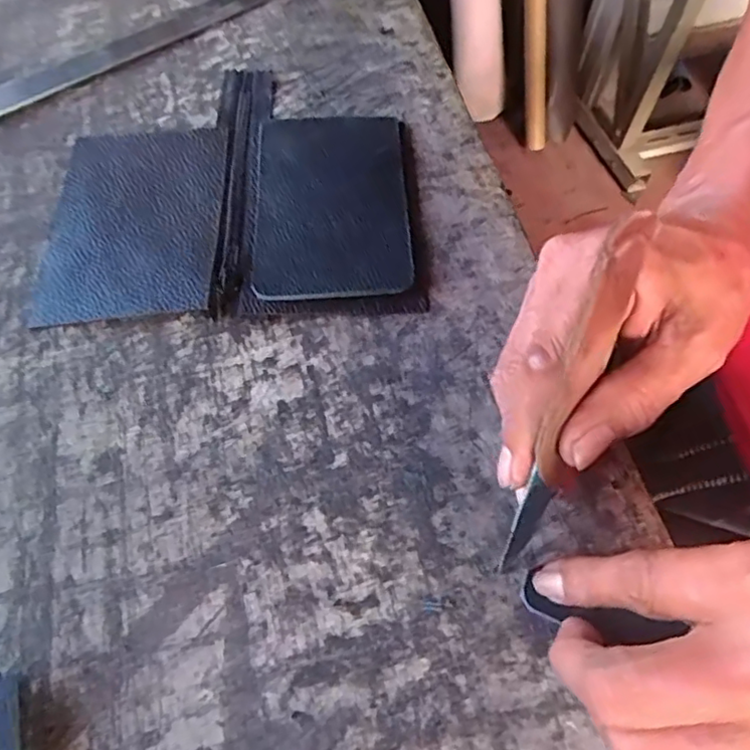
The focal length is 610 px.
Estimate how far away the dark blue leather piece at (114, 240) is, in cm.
32.6
